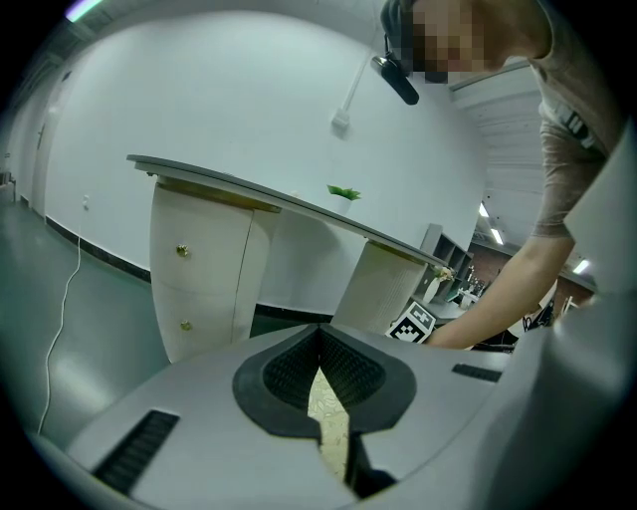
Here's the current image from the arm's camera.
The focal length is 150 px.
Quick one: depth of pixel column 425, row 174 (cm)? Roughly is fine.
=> 96
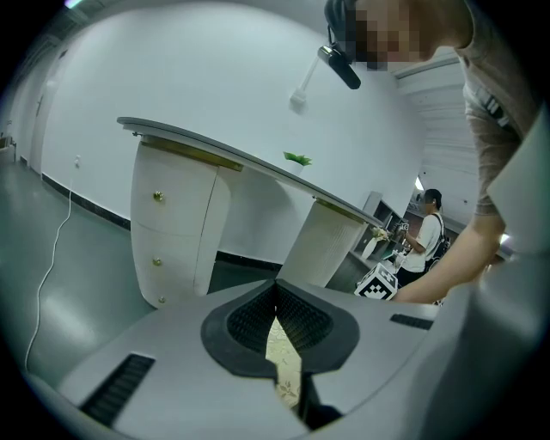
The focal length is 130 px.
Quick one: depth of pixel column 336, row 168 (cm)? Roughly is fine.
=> 94
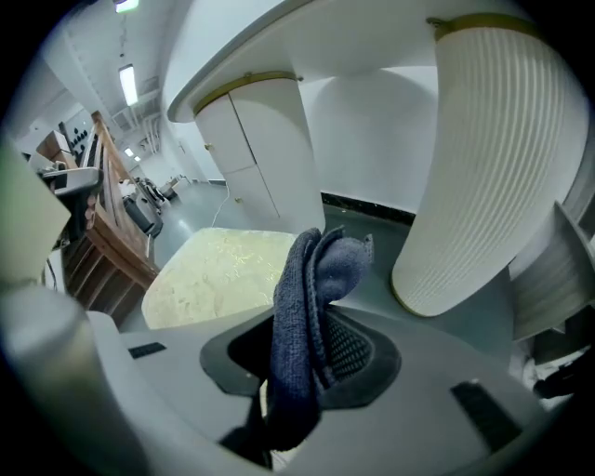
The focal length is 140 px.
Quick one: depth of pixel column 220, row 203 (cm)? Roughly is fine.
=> 154
